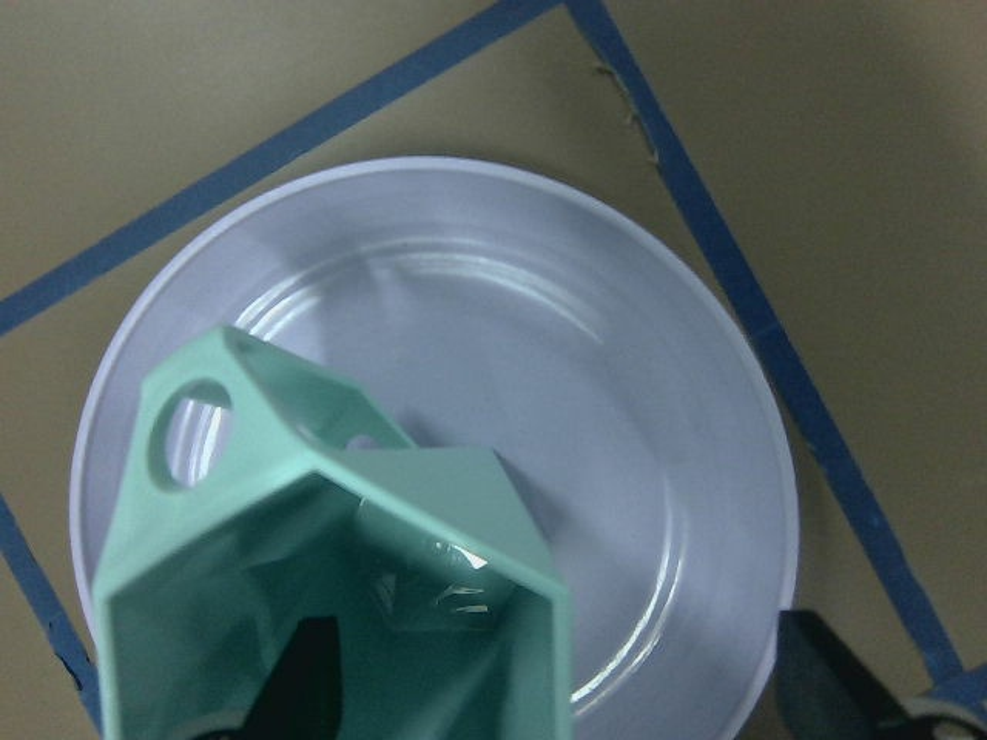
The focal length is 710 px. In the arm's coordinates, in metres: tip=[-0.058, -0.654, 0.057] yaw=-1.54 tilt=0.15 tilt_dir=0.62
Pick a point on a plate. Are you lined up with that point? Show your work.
Plate: at (617, 341)
Going straight down, the gripper lands at: (553, 629)
Error right in the picture ≈ 0.019 m
Error up in the picture ≈ 0.065 m
Picture right, in the arm's axes = (cos(yaw), sin(yaw)) = (cos(-1.54), sin(-1.54)) = (0.031, -1.000)
Picture up, in the arm's axes = (-sin(yaw), cos(yaw)) = (1.000, 0.031)
Move = error right × picture right + error up × picture up = 0.019 × (0.031, -1.000) + 0.065 × (1.000, 0.031) = (0.066, -0.017) m
Goal = tip + move = (-0.058, -0.654) + (0.066, -0.017) = (0.008, -0.671) m
Length of the move = √(0.066² + (-0.017)²) = 0.068 m
Lined up (within 0.02 m)? 0.068 ≥ 0.02, so no
